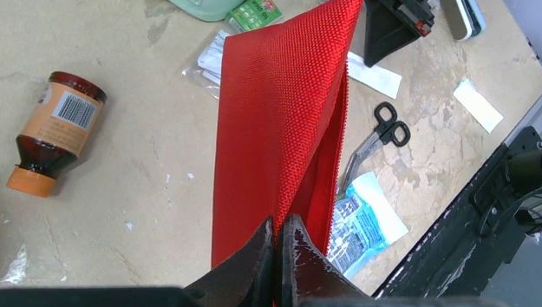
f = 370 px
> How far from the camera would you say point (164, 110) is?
Approx. 37.8 cm.
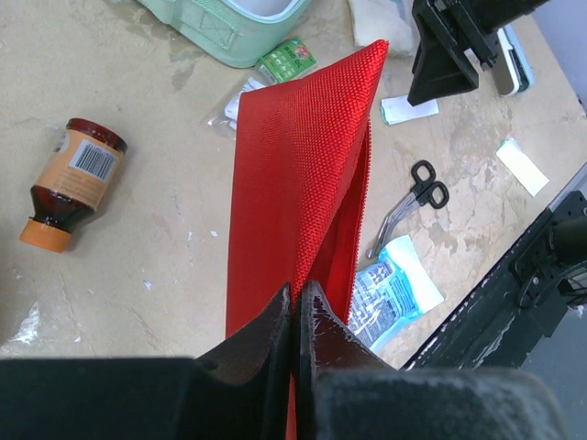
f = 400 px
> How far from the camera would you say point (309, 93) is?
Approx. 15.9 cm.
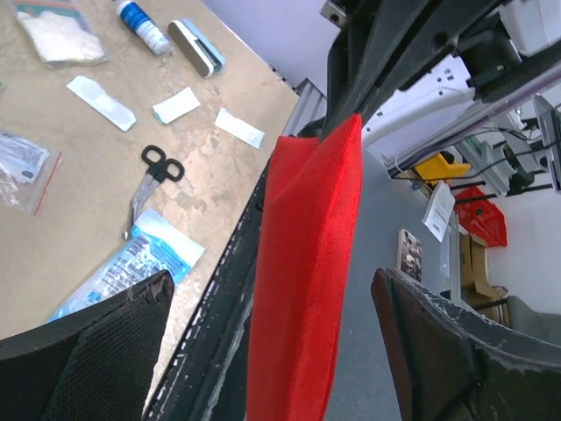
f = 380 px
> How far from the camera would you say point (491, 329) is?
Approx. 8.5 cm.
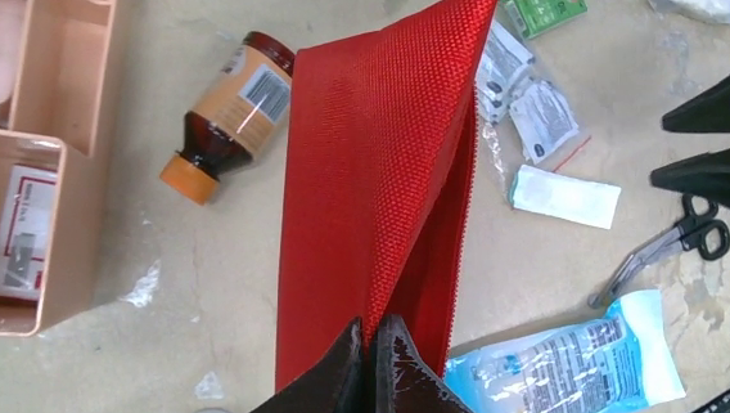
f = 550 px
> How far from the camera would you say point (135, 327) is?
Approx. 32.6 cm.
